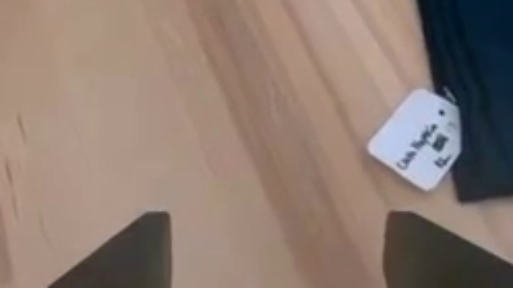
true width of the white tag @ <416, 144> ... 34 millimetres
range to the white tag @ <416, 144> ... 309 millimetres
